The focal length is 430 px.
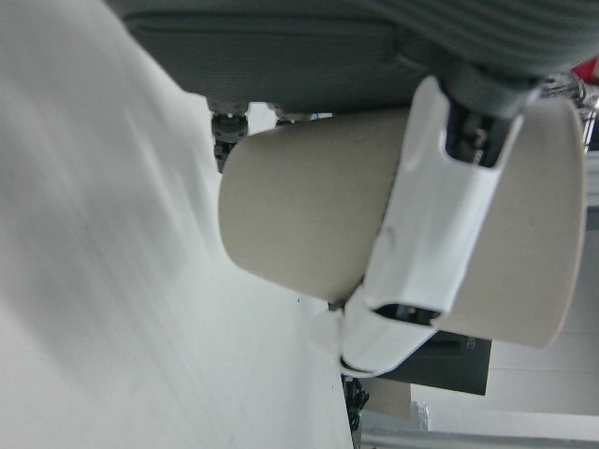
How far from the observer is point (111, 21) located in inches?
6.79

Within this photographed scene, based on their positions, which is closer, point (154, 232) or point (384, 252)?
point (384, 252)

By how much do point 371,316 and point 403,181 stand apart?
0.030 meters

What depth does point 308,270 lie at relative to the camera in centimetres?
11.6

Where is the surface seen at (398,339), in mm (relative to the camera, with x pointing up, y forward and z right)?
(-25, 93, 21)

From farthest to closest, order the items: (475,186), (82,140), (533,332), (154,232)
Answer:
(154,232)
(82,140)
(533,332)
(475,186)

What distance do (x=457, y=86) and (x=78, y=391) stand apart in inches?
6.06

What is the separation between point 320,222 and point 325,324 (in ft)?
0.094

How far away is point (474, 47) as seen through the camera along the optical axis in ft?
0.206

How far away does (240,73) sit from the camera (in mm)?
92

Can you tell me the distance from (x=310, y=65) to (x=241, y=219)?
0.167 feet

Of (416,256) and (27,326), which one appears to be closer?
(416,256)

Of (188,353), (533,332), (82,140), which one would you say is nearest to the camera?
(533,332)

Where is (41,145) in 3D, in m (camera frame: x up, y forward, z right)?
(0.024, 0.136, -0.081)

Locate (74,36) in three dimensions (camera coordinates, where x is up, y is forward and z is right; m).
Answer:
(0.066, 0.152, -0.080)

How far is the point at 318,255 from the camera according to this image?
112 millimetres

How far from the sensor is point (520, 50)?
0.199 feet

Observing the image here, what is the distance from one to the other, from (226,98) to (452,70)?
0.056 meters

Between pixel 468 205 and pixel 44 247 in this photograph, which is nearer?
pixel 468 205

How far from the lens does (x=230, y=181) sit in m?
0.126

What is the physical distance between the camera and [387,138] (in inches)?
4.10

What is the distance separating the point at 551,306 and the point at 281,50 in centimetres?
7.9

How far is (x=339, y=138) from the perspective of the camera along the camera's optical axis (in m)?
0.110
